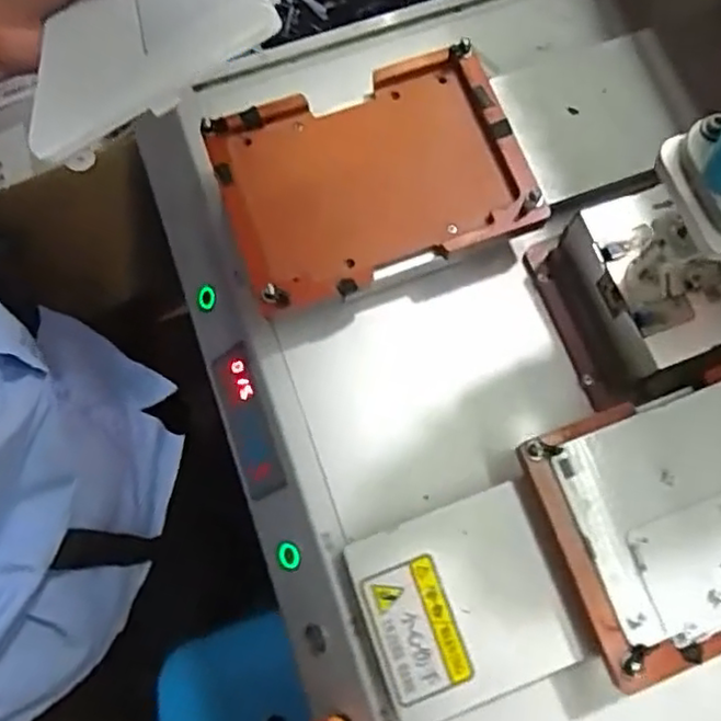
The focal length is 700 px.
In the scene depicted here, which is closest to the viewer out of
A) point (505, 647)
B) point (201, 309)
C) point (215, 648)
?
point (505, 647)

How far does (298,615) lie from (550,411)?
0.770ft

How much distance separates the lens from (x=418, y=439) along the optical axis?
531 millimetres

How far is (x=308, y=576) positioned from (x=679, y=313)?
317 millimetres

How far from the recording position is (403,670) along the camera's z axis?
0.461m

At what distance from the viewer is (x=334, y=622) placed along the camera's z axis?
0.504 metres

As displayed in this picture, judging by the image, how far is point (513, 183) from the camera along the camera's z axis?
499mm

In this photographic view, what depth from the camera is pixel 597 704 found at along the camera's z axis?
1.538ft

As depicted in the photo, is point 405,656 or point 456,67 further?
point 456,67

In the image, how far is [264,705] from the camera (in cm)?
89.0

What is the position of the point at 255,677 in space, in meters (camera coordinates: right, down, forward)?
(-0.127, 0.387, 0.898)

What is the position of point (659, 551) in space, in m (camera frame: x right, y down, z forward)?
(0.188, 0.120, 0.437)

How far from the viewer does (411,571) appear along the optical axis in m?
0.473

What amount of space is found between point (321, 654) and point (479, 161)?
37.2 cm

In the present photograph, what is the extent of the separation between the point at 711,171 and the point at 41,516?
0.398 metres

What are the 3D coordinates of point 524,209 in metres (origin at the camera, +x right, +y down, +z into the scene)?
(0.117, -0.108, 0.485)

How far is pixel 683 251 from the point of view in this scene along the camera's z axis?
374 millimetres

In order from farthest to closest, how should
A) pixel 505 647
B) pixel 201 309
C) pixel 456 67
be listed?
pixel 201 309 → pixel 456 67 → pixel 505 647

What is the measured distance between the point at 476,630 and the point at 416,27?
49.6 centimetres

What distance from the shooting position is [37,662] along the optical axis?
0.467 m

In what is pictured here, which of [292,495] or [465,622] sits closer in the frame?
[465,622]

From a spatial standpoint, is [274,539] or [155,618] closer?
[274,539]

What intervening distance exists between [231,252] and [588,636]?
376 millimetres
